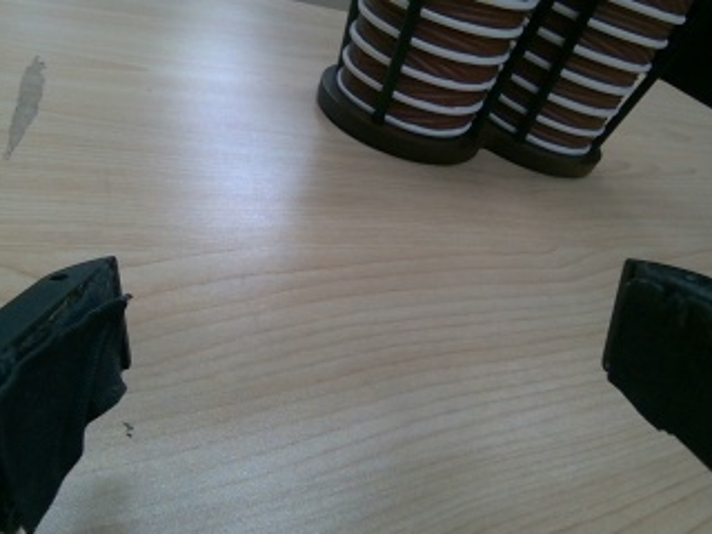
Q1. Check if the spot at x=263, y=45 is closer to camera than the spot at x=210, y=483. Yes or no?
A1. No

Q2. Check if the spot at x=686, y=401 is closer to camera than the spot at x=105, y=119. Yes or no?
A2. Yes

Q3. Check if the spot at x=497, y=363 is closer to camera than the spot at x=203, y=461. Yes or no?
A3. No

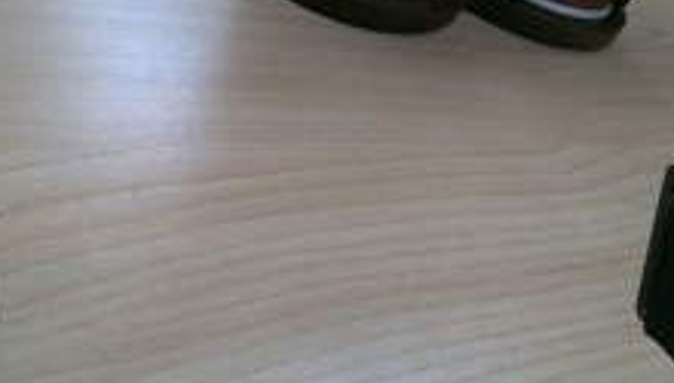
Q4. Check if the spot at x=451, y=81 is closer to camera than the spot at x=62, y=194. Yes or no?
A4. No

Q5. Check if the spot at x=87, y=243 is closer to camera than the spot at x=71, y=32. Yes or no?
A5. Yes

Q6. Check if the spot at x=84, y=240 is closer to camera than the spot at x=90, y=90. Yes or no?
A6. Yes

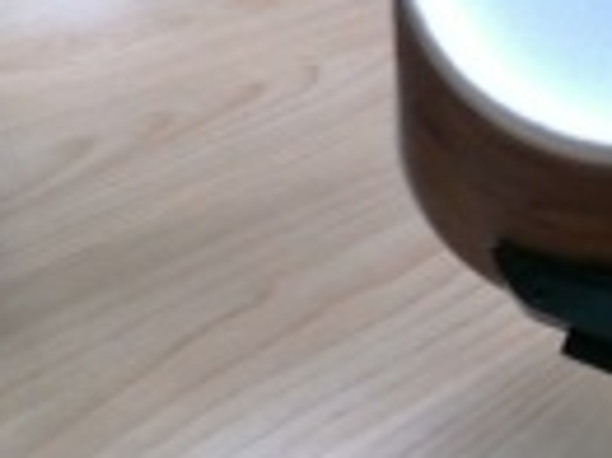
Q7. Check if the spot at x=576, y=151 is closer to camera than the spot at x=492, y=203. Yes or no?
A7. Yes

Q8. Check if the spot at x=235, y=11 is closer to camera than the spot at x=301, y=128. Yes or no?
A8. No

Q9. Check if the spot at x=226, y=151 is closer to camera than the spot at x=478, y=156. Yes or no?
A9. No

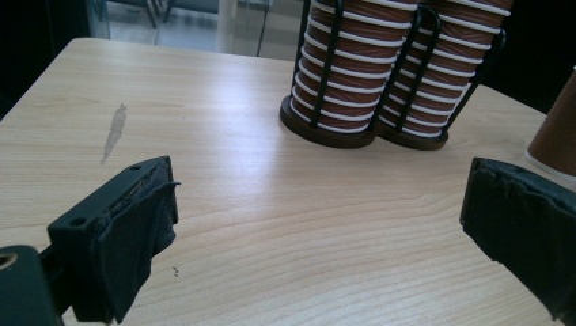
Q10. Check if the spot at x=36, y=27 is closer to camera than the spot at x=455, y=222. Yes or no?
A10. No

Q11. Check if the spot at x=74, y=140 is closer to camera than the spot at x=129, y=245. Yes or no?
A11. No

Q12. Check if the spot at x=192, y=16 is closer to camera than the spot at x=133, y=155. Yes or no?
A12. No

